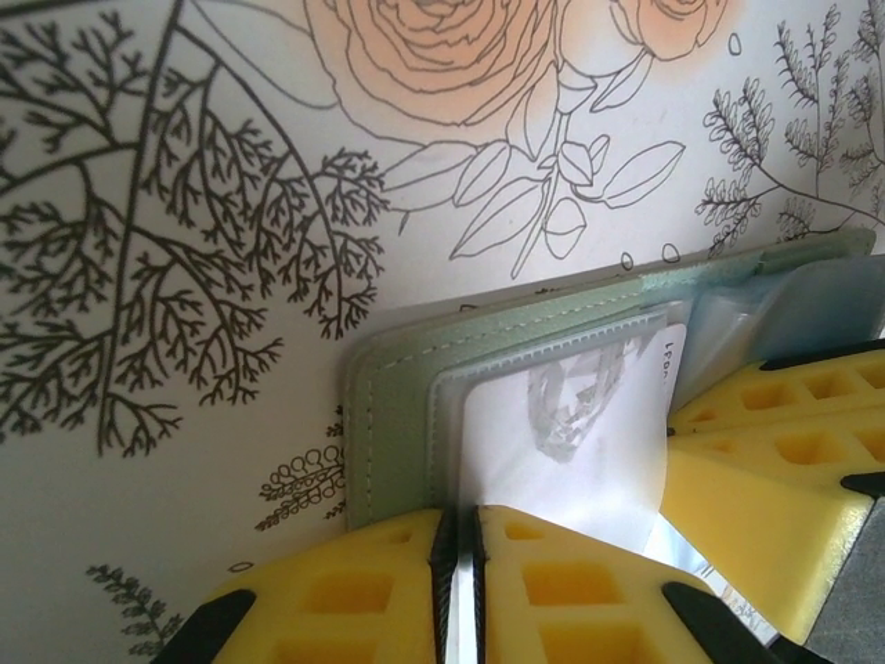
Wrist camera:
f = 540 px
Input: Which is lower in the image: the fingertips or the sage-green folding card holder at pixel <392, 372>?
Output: The fingertips
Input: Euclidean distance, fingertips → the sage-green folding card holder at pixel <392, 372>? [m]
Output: About 0.035 m
